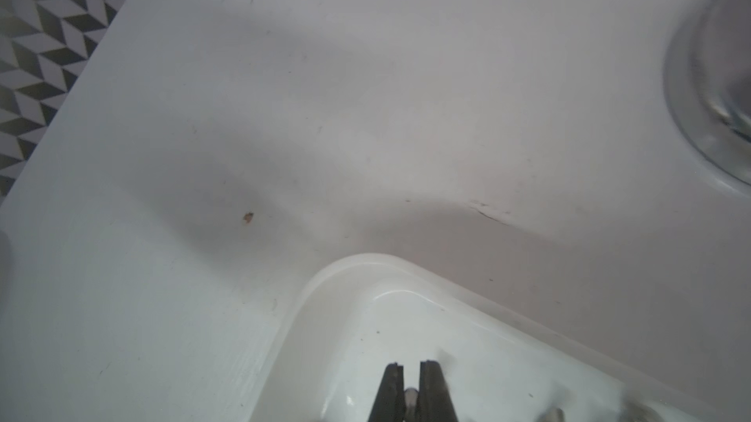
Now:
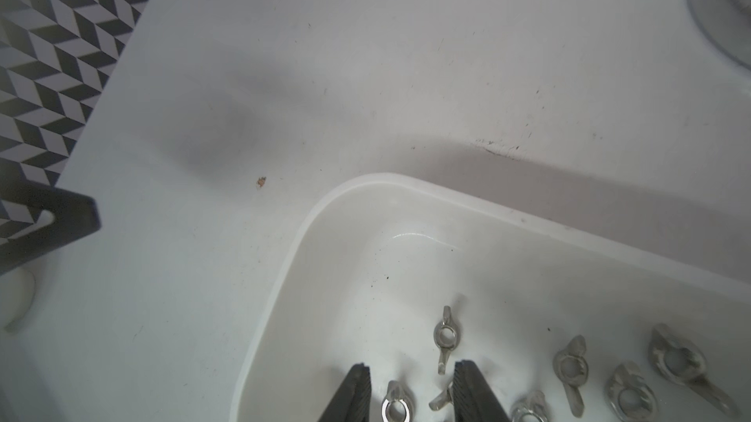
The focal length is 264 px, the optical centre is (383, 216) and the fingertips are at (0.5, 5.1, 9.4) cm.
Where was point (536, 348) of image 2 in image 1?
[517, 412]
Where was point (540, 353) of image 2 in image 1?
[521, 417]
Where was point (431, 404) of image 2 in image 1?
out of view
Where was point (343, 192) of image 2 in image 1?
[337, 271]
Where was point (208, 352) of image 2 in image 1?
[185, 396]
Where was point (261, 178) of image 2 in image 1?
[248, 214]
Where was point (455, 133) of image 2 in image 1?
[449, 192]
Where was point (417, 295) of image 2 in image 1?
[405, 349]
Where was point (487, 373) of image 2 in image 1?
out of view
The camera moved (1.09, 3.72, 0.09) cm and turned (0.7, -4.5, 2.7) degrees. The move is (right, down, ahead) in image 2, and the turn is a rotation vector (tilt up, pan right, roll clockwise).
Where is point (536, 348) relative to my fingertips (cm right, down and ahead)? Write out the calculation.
Same point in image 1: (517, 412)
Lens distortion: small
With the camera's turn undone = (517, 412) rotated by (-0.7, 4.5, -2.7) degrees = (556, 419)
Shift in y = 419 - 348 = 71 px
Pixels from centre = 419 - 216 = 203 px
Depth = (focal length * move down - pixels from centre * move ahead) / shift = (264 * 3.72 - 203 * 0.09) / 71 = (982.08 - 18.27) / 71 = 963.81 / 71 = 13.6 cm
Right of the camera ≈ 7.9 cm
Down from the camera ≈ 6.3 cm
From the fingertips = (right, down, depth) - fingertips = (7.9, 6.3, 13.6) - (0.5, 5.1, 9.4) = (7.4, 1.2, 4.2) cm
Between the fingers? no
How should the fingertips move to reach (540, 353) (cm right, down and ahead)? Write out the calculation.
Same point in image 1: (521, 417)
Lens distortion: small
With the camera's turn undone = (521, 417) rotated by (-0.7, 4.5, -2.7) degrees = (560, 424)
Shift in y = 424 - 353 = 71 px
Pixels from centre = 424 - 216 = 208 px
Depth = (focal length * move down - pixels from centre * move ahead) / shift = (264 * 3.72 - 208 * 0.09) / 71 = (982.08 - 18.72) / 71 = 963.36 / 71 = 13.6 cm
Right of the camera ≈ 8.1 cm
Down from the camera ≈ 6.6 cm
From the fingertips = (right, down, depth) - fingertips = (8.1, 6.6, 13.6) - (0.5, 5.1, 9.4) = (7.6, 1.5, 4.2) cm
Between the fingers? no
